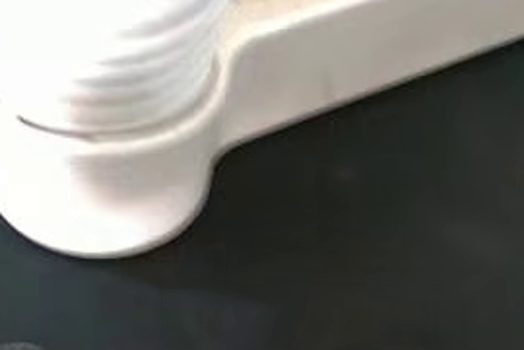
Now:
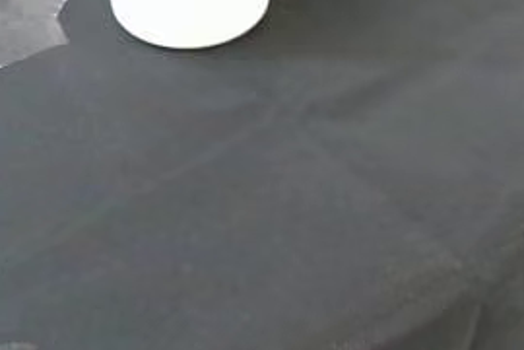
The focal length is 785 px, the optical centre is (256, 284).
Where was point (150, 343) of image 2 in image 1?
out of view
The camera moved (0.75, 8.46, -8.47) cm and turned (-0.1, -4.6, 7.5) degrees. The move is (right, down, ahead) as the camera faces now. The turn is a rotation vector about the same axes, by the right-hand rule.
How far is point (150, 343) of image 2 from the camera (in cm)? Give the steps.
Same point in image 1: out of view, so can't triangulate
Estimated depth: about 22.4 cm
